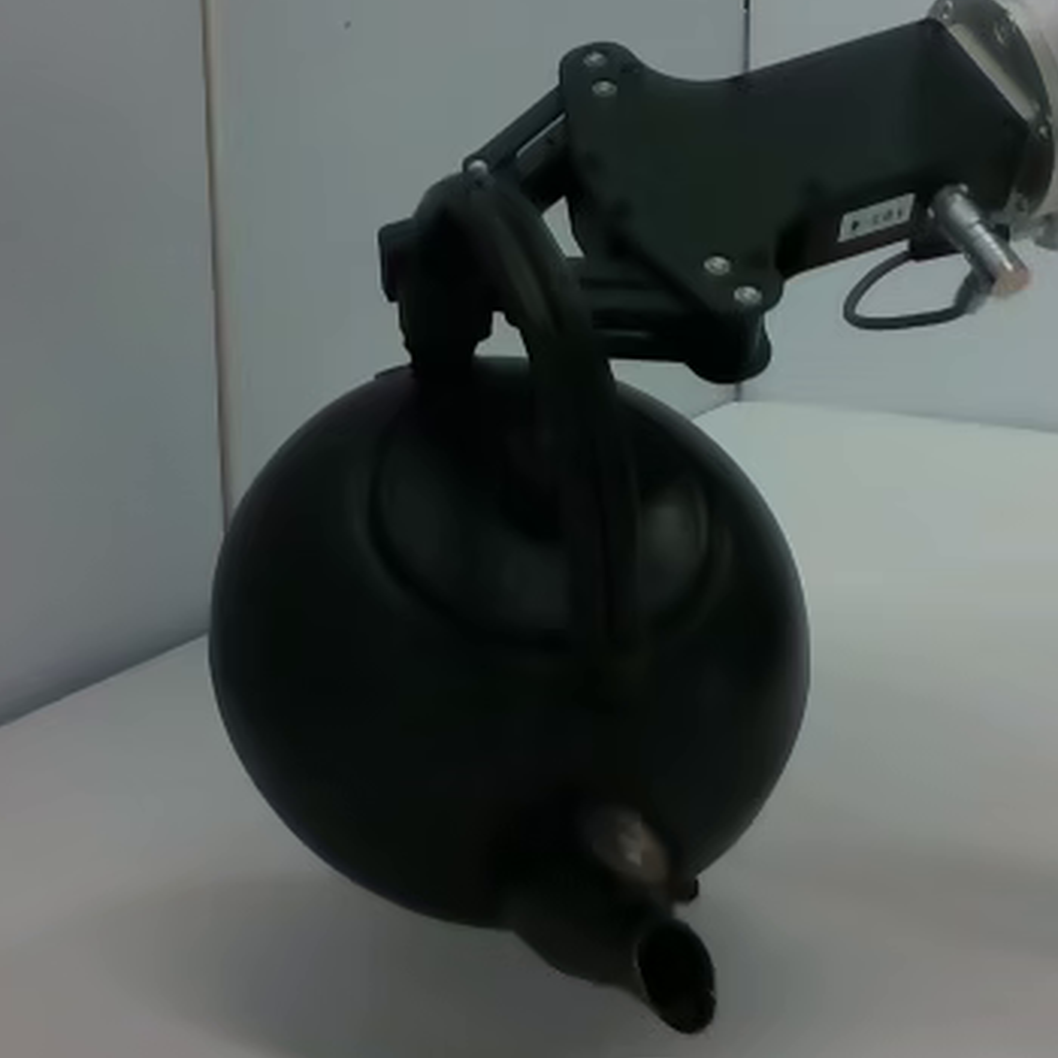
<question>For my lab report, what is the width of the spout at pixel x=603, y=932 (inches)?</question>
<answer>around 0.7 in</answer>
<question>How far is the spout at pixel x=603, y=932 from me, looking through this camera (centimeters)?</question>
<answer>around 32.0 cm</answer>
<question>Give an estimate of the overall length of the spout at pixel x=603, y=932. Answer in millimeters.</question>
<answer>around 37 mm</answer>
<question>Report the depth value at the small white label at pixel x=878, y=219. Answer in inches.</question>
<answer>around 15.0 in</answer>
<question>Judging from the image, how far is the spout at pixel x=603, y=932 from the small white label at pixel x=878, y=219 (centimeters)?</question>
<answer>around 15.7 cm</answer>
